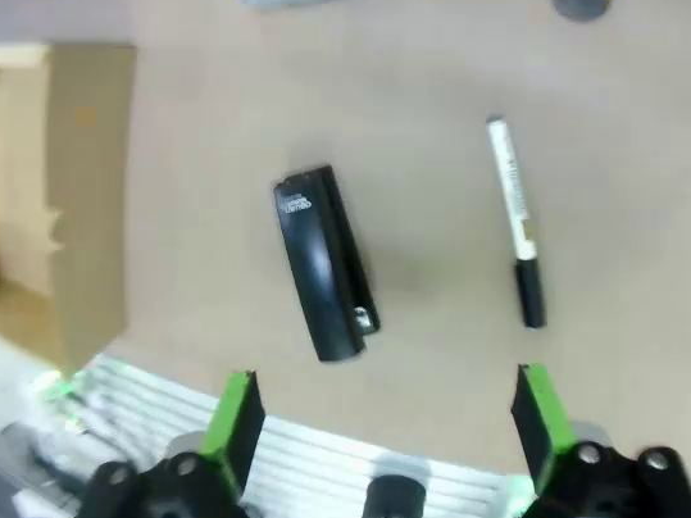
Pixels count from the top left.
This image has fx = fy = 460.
The depth of point [564, 131] is 24.9 cm.
The depth of point [378, 390] is 34.1 cm.
The depth of point [335, 22] is 25.9 cm.
The depth of point [372, 157] is 28.2 cm.
The depth of point [14, 373] is 51.4 cm.
The depth of point [681, 384] is 28.4 cm.
Point [281, 58] lies at roughly 27.4 cm from the camera.
